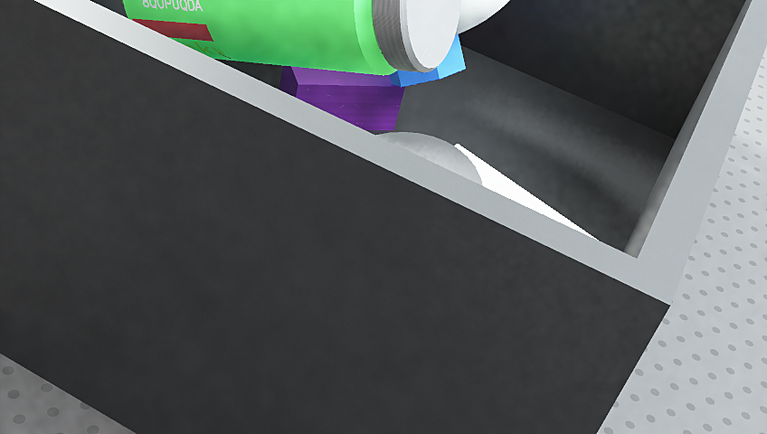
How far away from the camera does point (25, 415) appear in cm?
37.0

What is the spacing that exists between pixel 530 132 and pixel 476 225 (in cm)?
36.2

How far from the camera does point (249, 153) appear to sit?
10.66 inches

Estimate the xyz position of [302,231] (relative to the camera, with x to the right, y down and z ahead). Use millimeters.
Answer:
(-24, 4, 277)

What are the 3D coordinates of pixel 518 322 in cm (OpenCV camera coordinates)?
(3.7, 2.9, 25.8)

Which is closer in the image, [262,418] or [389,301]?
[389,301]

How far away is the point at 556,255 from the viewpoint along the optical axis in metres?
0.242

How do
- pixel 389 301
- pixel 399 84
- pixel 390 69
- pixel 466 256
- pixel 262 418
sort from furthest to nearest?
1. pixel 399 84
2. pixel 390 69
3. pixel 262 418
4. pixel 389 301
5. pixel 466 256

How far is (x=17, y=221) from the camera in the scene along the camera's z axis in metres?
0.337

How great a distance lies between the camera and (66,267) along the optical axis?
1.108 ft

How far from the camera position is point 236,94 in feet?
0.863

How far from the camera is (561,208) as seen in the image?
544mm

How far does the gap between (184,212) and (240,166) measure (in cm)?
3.1

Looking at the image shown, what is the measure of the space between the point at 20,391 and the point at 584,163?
0.354 metres

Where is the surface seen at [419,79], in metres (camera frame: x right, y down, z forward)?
(0.020, -0.076, 0.523)

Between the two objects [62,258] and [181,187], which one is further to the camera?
[62,258]

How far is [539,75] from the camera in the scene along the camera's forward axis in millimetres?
652

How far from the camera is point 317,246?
27.8 cm

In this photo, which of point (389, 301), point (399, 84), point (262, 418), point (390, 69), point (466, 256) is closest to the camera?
point (466, 256)

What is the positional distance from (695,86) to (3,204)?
43.7 centimetres

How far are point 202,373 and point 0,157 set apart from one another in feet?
0.330

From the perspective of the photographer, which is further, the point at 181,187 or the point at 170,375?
the point at 170,375

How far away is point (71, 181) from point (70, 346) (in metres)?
0.081
